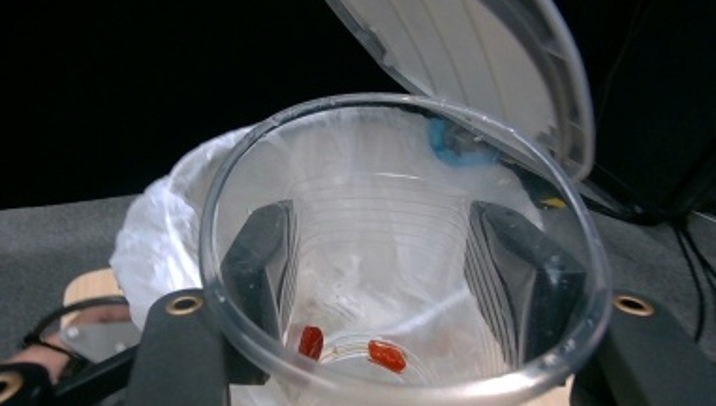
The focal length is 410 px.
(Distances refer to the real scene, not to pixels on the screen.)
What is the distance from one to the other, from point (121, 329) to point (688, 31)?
1.55m

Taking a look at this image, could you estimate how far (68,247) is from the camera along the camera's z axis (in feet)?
4.08

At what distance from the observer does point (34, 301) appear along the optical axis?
109.9 centimetres

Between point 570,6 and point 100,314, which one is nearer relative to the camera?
point 100,314

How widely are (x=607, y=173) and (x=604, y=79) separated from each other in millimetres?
386

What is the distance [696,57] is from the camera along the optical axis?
120.9 centimetres

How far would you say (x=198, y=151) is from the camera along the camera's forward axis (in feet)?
0.86

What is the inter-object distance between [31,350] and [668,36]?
1.60 metres

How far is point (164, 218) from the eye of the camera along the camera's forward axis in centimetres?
21.7

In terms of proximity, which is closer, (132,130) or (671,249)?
(132,130)

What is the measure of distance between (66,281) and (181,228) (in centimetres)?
123.0

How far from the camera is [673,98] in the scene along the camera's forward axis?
1.30 meters

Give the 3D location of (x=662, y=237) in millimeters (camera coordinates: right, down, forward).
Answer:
(1132, 130, 1545)

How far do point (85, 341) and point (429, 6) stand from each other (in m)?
0.27

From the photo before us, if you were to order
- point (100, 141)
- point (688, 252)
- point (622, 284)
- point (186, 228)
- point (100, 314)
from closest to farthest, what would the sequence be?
point (186, 228) → point (100, 314) → point (100, 141) → point (622, 284) → point (688, 252)

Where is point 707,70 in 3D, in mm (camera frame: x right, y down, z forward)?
(1009, -383, 1208)

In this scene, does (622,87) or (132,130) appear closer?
(132,130)

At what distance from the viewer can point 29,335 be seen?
0.29m

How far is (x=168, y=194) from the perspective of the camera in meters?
0.23

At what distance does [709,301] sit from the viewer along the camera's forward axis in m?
1.34

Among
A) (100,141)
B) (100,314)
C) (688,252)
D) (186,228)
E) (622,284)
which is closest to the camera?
(186,228)

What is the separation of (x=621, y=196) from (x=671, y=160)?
237mm

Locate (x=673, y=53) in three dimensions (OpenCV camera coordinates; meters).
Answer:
(0.939, -0.445, 1.240)
